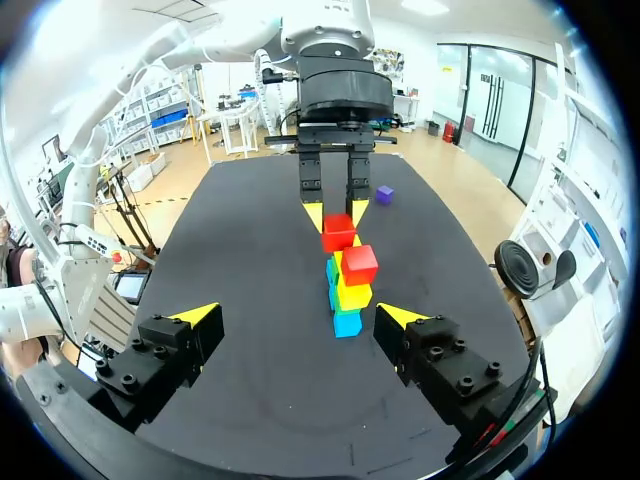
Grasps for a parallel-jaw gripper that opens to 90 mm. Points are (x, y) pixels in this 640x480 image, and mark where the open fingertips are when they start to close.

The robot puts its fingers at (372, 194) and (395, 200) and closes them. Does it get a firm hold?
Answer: Yes

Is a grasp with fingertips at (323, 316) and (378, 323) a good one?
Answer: No

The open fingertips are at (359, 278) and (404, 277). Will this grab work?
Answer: No

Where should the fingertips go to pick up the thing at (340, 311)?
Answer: [[330, 286], [381, 283]]

